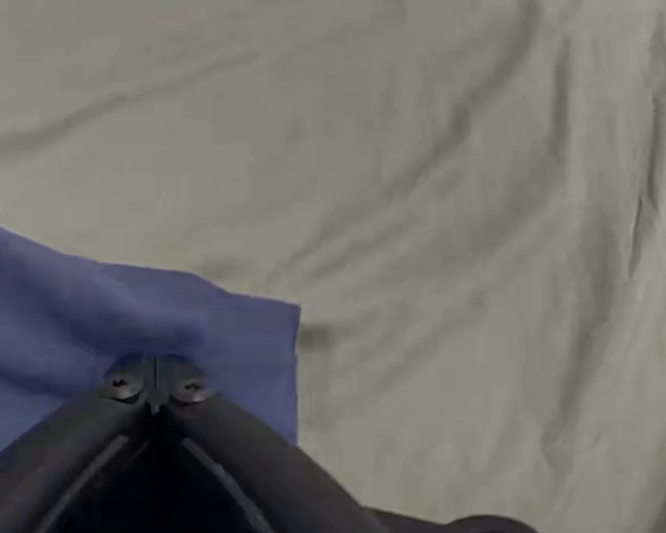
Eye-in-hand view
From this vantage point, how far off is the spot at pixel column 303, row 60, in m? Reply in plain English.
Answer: The z-distance from the camera to the spot at pixel column 303, row 60 is 0.215 m.
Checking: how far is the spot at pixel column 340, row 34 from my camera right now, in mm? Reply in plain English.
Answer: Along the camera's viewing axis, the spot at pixel column 340, row 34 is 234 mm out.
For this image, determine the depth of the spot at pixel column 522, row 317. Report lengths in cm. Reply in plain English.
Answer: From the viewpoint of this photo, the spot at pixel column 522, row 317 is 16.4 cm away.
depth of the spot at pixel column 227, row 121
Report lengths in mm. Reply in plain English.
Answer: The spot at pixel column 227, row 121 has a depth from the camera of 183 mm.
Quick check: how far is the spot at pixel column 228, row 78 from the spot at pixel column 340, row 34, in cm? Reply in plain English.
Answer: Measured in 3D, the distance from the spot at pixel column 228, row 78 to the spot at pixel column 340, row 34 is 7.3 cm.
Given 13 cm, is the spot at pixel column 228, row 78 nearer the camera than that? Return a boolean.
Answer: false
